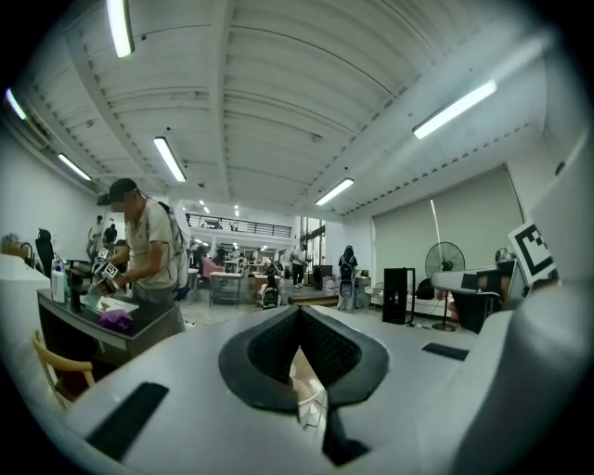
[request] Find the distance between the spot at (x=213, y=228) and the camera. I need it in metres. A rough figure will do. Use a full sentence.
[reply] In camera coordinates, the spot at (x=213, y=228) has a depth of 4.98 m.
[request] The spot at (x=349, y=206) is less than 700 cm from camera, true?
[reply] Yes.
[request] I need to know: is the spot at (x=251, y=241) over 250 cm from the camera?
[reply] Yes.
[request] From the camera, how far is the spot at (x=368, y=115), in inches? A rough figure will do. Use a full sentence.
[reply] The spot at (x=368, y=115) has a depth from the camera of 51 in.
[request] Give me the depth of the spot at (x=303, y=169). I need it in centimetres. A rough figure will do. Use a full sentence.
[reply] The spot at (x=303, y=169) has a depth from the camera of 249 cm.
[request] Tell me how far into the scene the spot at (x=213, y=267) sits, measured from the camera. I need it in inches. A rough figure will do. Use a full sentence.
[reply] The z-distance from the camera to the spot at (x=213, y=267) is 136 in.
